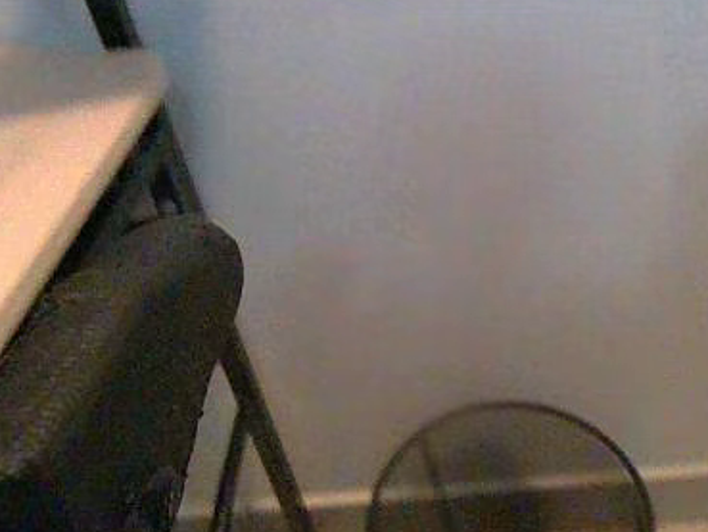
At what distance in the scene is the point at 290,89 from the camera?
618mm

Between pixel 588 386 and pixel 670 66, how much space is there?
366 mm

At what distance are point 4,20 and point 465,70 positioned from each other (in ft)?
1.128

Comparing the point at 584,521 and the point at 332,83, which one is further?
the point at 584,521

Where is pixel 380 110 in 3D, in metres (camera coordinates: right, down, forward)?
(0.022, -0.125, 0.627)

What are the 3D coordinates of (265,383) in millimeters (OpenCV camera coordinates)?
(-90, 120, 837)

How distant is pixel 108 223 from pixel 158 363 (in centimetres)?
43.5

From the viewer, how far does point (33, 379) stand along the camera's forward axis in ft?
0.219

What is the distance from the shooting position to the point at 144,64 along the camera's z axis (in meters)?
0.516

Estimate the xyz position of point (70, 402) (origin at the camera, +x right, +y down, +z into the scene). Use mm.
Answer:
(-22, 11, 66)

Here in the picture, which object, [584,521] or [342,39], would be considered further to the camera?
[584,521]

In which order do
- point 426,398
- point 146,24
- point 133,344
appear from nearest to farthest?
point 133,344 < point 146,24 < point 426,398

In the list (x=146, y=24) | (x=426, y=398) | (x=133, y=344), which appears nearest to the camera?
(x=133, y=344)

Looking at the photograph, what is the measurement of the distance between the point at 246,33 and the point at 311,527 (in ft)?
1.808

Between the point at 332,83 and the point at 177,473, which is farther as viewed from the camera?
the point at 332,83

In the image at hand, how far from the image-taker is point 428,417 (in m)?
0.858

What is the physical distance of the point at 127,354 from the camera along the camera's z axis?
0.072 meters

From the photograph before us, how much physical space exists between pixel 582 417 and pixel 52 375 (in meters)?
0.839

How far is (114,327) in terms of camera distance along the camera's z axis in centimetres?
7.3

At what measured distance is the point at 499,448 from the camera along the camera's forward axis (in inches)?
34.01

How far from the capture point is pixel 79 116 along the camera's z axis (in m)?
0.477

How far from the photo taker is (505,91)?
1.992 ft

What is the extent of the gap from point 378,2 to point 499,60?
0.103m
